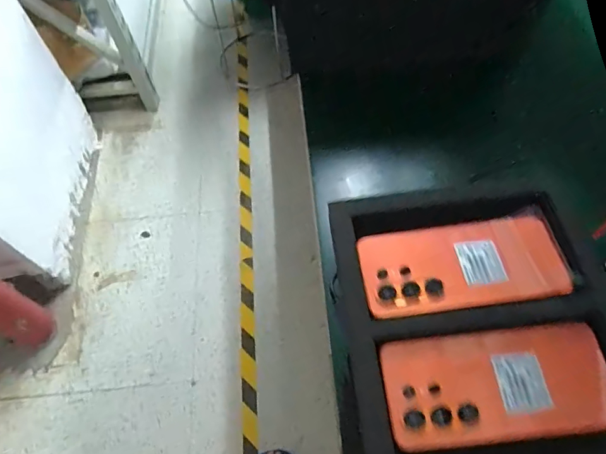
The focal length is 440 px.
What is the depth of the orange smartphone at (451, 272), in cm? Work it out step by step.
Edge pixels: (362, 282), (561, 253)
Actual span parallel to the image plane ~ 17.6 cm
Span in pixels = sqrt((561 - 362)**2 + (282 - 253)**2) = 201 px
Distance from the camera = focal length * actual span / span in pixels = 440 * 17.6 / 201 = 38.5 cm
